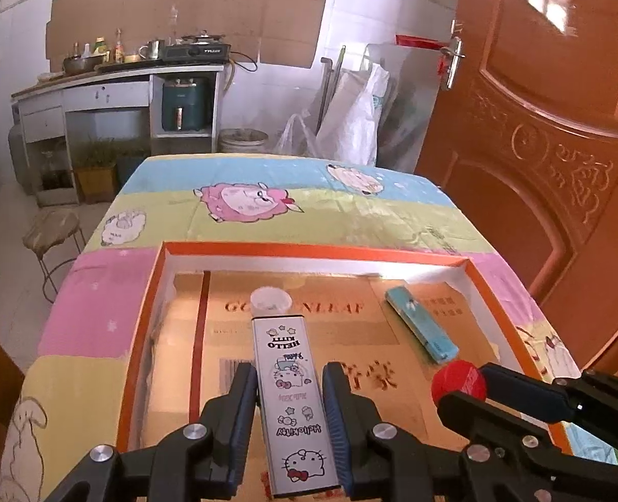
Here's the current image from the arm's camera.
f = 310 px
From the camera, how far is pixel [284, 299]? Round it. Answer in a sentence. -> It's 24 cm away.
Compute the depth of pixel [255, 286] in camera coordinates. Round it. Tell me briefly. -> Roughly 26 cm.
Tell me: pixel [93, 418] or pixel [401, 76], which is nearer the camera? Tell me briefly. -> Pixel [93, 418], I think.
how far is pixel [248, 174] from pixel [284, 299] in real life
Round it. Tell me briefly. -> Roughly 27 cm.
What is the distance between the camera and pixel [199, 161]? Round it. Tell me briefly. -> Roughly 47 cm from the viewpoint.
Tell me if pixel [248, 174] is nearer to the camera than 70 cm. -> Yes
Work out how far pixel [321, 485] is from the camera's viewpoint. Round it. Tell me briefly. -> Approximately 9 cm.
